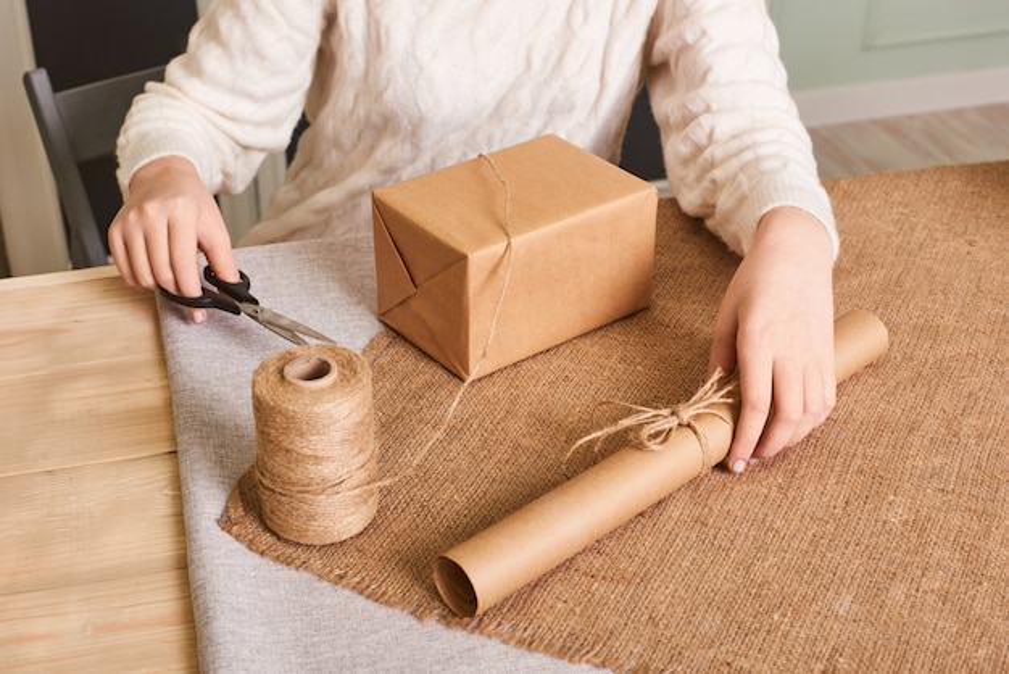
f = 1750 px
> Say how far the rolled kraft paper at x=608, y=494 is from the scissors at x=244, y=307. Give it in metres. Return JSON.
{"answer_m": 0.33}
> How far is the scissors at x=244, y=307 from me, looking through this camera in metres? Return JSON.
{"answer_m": 1.29}
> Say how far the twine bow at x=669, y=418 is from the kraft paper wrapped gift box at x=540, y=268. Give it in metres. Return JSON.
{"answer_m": 0.15}
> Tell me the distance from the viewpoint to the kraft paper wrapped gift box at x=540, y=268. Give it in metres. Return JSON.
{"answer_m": 1.26}
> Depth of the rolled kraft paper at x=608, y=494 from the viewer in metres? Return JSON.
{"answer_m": 1.13}
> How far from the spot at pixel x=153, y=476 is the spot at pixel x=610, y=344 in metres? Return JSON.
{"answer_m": 0.35}
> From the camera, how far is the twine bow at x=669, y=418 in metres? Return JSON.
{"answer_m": 1.18}
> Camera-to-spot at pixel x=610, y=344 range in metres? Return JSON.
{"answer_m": 1.32}
